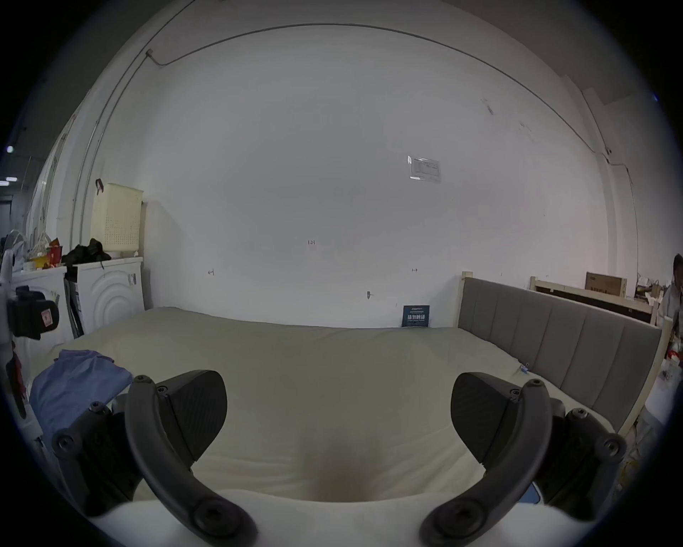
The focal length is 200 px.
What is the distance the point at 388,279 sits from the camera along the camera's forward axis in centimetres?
115.1

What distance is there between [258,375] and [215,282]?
78.9cm

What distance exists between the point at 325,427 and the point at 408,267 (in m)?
0.963

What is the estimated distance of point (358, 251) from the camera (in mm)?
1128

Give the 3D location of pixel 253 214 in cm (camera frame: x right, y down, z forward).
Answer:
(-51.5, -34.7, 107.9)

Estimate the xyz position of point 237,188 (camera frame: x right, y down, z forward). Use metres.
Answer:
(-0.633, -0.522, 1.058)

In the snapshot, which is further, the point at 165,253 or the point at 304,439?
the point at 165,253

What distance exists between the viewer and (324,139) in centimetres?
105.4

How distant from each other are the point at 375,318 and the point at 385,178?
2.729 feet

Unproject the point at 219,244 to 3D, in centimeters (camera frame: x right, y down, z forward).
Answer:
(-74.8, -18.1, 108.5)

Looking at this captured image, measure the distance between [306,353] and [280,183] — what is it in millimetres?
922

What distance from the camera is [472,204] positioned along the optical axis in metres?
1.132

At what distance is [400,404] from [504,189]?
1.618 meters

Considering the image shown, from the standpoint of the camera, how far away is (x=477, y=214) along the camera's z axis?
1.140 m

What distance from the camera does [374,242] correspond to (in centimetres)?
112.7

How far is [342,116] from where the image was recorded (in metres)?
1.041

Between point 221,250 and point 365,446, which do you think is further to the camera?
point 221,250

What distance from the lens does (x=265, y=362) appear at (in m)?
0.661

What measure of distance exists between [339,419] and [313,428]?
0.236 feet

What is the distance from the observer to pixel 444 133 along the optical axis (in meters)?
1.075

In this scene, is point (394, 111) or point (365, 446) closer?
point (365, 446)
